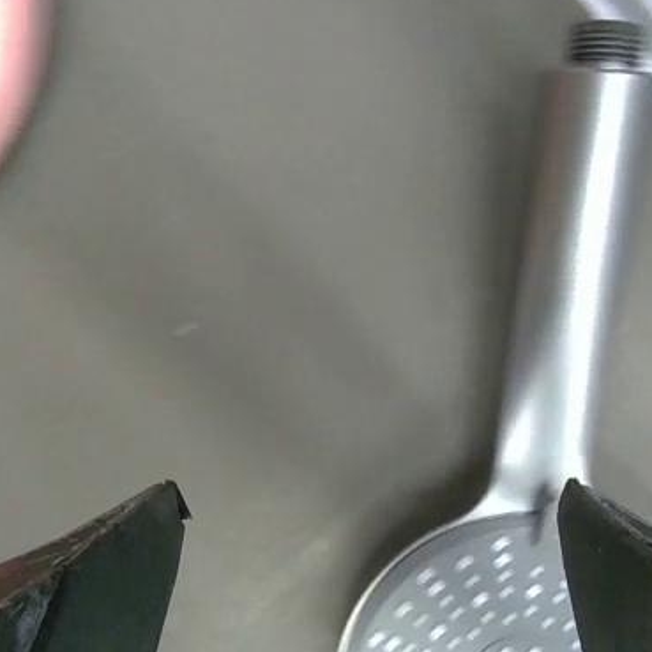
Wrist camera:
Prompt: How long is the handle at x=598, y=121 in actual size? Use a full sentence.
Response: The true length of the handle at x=598, y=121, not its pixel size, is 14.8 cm.

